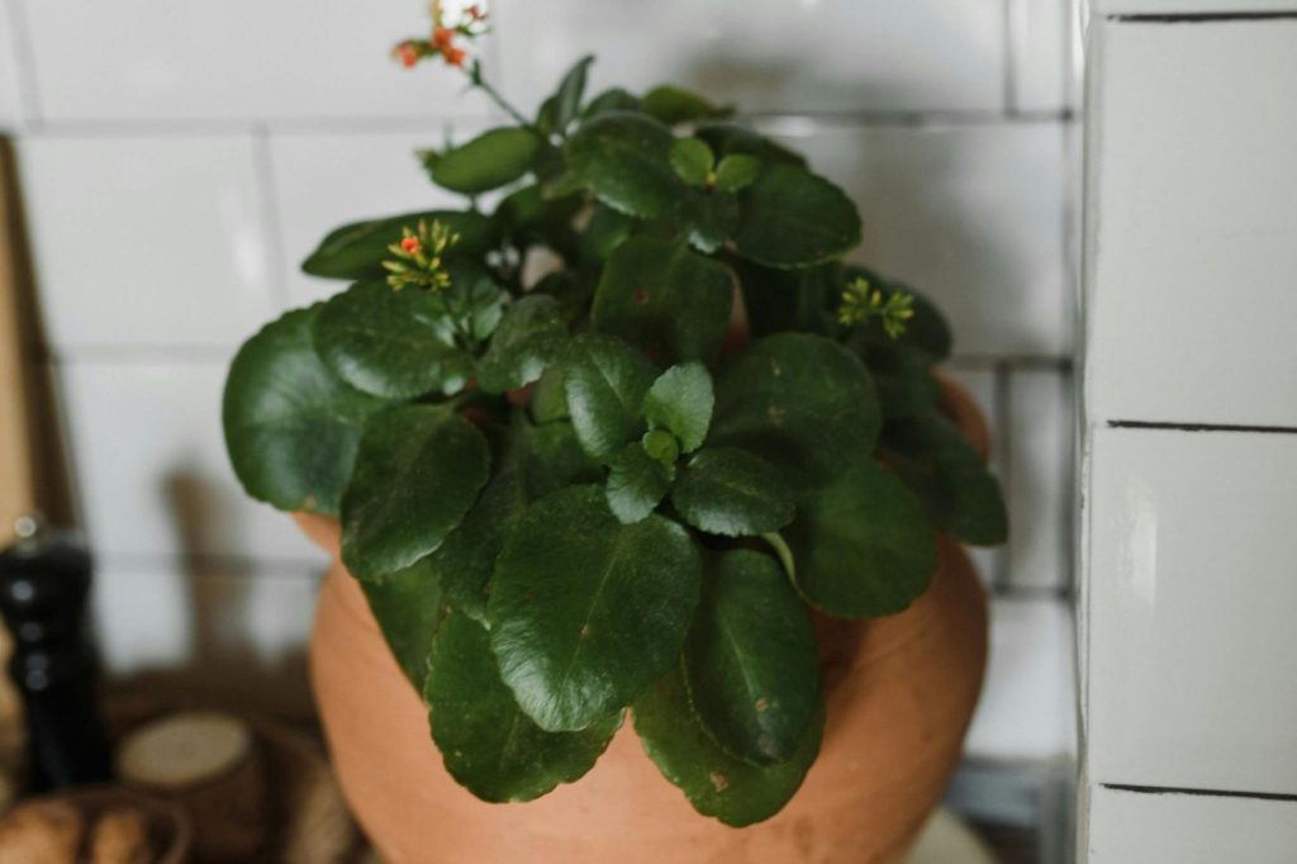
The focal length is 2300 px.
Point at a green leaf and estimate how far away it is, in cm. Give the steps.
Position in the image: (588, 606)
Endpoints: (544, 727), (622, 526)
Size in pixels = √((622 − 544)² + (727 − 526)²) = 216 px
True size ≈ 6.8 cm
Distance from the camera = focal length × true size / size in pixels = 2300 × 6.8 / 216 = 72.4 cm
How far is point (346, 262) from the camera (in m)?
0.796
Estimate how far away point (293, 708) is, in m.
1.132
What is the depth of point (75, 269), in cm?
107.1
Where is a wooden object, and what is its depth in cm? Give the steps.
Position in the image: (204, 778)
Endpoints: (151, 722), (264, 844)
Size in pixels = √((264 − 151)² + (844 − 722)²) = 166 px
True size ≈ 7.3 cm
Distance from the camera = focal length × true size / size in pixels = 2300 × 7.3 / 166 = 101.1 cm
